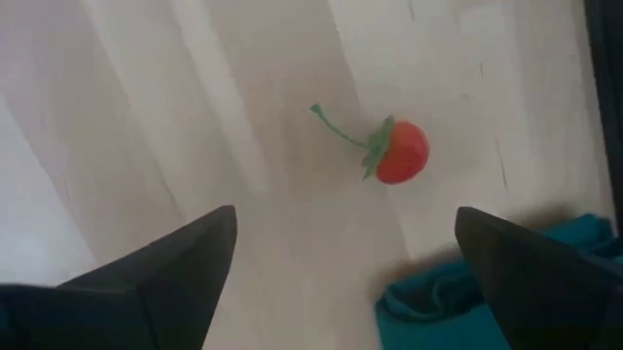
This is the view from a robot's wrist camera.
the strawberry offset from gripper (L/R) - Right by 2.5 centimetres.
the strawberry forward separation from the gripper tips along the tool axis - 3.0 centimetres.
